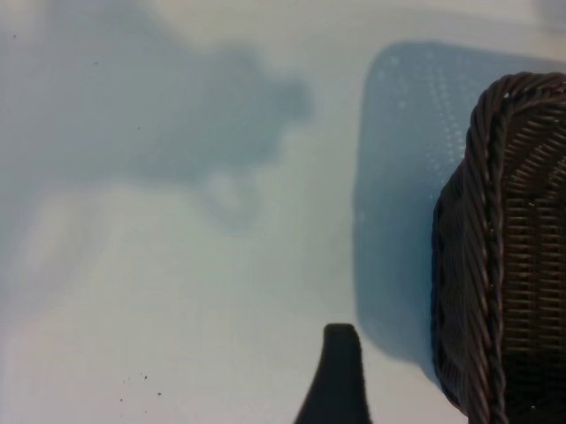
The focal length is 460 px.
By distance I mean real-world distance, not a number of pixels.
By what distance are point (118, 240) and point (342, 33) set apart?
159 millimetres

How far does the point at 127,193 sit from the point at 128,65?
0.214ft

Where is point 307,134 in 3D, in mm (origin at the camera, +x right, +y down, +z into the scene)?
(10, -34, 240)

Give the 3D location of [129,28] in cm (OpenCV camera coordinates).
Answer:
(-8.1, -8.7, 23.4)

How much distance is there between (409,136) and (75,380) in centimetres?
20.4

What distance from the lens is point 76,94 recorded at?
0.226 metres

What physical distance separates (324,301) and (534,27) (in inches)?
7.73

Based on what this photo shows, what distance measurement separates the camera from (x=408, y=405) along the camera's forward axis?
0.231 meters

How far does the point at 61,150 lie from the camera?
0.730 ft

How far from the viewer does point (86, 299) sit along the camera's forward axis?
0.708ft

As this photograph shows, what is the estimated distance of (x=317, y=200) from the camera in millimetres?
236

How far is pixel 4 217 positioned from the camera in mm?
215

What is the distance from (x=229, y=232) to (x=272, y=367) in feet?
0.226

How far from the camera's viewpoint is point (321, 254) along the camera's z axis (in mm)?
234

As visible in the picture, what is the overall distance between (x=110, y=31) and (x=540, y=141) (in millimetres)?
222

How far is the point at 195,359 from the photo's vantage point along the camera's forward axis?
0.719 ft

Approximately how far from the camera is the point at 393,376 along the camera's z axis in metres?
0.232

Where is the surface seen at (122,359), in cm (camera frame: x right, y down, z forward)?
(-7.8, 7.4, 21.5)
